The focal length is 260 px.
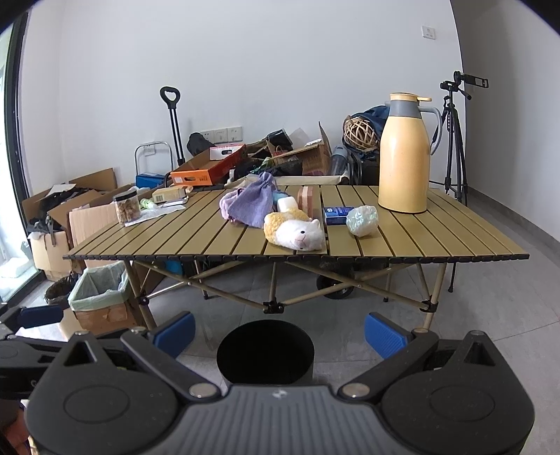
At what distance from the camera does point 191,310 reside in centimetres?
111.8

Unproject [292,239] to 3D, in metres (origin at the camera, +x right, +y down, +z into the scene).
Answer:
(0.019, -0.022, 0.444)

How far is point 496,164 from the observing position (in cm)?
181.4

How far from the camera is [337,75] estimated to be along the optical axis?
119.1cm

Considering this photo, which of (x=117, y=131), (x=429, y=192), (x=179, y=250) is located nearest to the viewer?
(x=179, y=250)

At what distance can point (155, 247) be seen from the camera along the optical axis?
541 millimetres

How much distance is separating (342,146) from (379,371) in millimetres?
1160

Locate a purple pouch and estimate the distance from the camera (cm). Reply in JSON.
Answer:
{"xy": [250, 205], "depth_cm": 59.9}

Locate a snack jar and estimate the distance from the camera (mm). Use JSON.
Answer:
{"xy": [127, 207], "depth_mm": 724}

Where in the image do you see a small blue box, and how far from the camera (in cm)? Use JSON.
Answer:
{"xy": [337, 214], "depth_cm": 56.6}

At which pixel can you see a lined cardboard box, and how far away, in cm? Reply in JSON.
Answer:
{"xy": [102, 298], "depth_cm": 64.3}

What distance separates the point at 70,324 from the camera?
76.3cm

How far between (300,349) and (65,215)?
1.557 metres

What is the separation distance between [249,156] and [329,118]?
503 mm

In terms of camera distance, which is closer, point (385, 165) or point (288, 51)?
point (385, 165)

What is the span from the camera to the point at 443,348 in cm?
7.7

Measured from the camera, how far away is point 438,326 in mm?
884

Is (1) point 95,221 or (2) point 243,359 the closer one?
(2) point 243,359

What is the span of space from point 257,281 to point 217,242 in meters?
0.783

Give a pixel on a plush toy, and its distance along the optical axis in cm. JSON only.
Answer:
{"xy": [293, 233], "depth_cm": 44.4}

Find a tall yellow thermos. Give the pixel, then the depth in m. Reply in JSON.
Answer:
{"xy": [404, 152], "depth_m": 0.559}

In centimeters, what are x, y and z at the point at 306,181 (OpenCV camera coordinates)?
(9.4, -26.5, 95.5)

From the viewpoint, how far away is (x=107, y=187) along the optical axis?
1560mm
